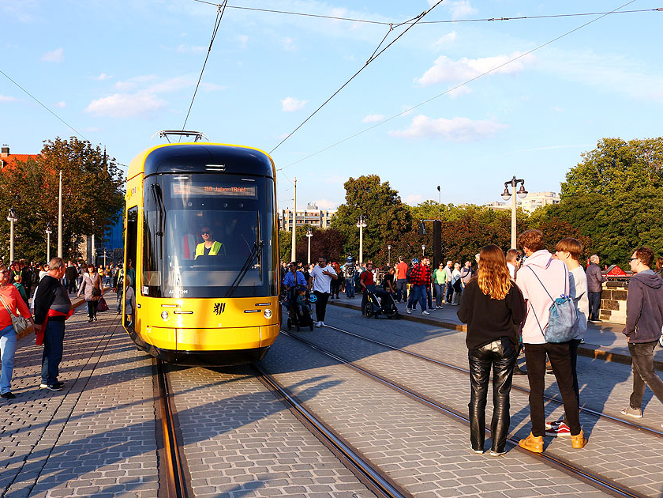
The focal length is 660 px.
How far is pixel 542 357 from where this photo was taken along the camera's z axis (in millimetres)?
6001

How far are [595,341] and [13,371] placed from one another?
424 inches

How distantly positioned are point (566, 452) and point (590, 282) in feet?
36.9

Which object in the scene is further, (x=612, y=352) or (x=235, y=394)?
(x=612, y=352)

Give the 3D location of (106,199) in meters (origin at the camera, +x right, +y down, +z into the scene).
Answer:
(-15.32, -3.35, 44.47)

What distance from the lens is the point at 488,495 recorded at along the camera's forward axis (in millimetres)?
4591

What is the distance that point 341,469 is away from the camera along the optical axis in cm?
516

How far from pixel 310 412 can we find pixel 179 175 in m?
3.78

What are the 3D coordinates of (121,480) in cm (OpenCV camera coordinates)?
(-156, 172, 487)

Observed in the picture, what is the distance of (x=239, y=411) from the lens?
7253 mm

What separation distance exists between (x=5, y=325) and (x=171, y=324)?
200cm

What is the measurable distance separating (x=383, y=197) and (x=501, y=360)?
71.3 meters

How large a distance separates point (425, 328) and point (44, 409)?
11516 millimetres

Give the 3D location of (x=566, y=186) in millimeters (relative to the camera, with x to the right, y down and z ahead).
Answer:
(22138, -5916, 62065)

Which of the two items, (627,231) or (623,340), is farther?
(627,231)

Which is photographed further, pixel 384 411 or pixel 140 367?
pixel 140 367

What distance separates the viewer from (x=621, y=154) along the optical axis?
2230 inches

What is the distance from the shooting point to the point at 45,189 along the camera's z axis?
44.5 meters

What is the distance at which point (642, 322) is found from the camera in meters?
7.00

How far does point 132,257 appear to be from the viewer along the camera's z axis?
9608 mm

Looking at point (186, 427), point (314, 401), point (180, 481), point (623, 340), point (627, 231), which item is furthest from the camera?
point (627, 231)

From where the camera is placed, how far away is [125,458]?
5.42 metres

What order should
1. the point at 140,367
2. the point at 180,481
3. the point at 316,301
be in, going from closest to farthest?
the point at 180,481, the point at 140,367, the point at 316,301
